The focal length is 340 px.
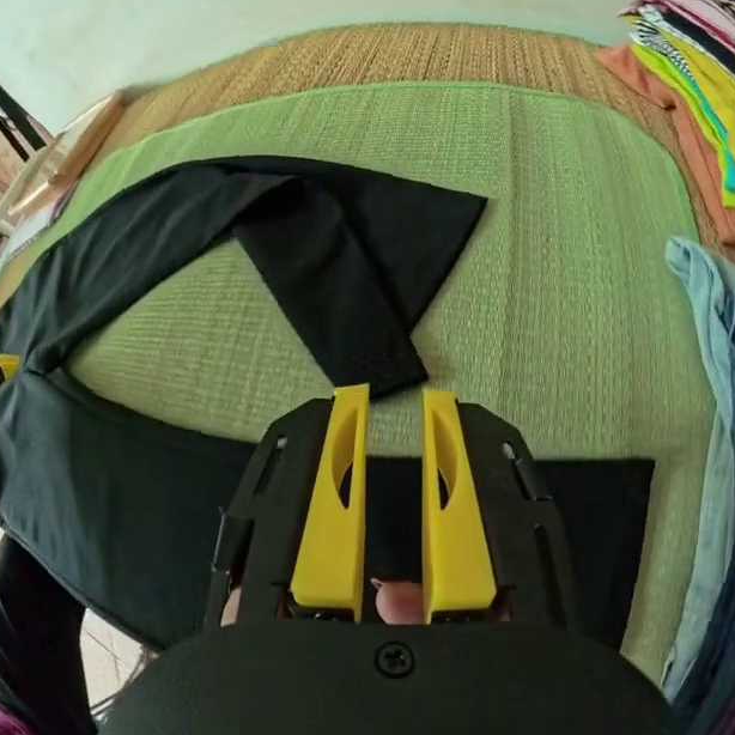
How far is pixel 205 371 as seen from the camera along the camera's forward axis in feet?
1.11

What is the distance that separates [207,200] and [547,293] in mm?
436

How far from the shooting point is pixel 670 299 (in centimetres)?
25.2

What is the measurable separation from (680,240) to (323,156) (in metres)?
0.42

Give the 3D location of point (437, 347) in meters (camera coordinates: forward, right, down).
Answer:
(0.291, 0.061, -0.018)

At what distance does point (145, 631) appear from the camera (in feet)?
0.85

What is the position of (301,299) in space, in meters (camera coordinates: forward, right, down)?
(0.330, -0.066, -0.067)

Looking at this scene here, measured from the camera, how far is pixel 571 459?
23.6 cm

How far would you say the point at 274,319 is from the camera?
336 mm

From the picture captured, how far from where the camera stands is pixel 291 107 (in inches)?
18.13

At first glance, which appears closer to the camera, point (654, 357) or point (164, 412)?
point (654, 357)

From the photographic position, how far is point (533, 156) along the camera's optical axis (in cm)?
33.5

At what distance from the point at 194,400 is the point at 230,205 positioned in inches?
9.77

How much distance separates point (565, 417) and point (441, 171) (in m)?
0.30

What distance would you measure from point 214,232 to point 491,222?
0.33m

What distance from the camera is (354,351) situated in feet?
0.99

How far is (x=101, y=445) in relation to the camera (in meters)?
0.34

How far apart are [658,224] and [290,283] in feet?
1.38

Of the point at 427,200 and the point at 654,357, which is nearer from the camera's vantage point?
the point at 654,357

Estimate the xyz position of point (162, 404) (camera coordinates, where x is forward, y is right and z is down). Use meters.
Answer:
(0.342, -0.232, 0.036)
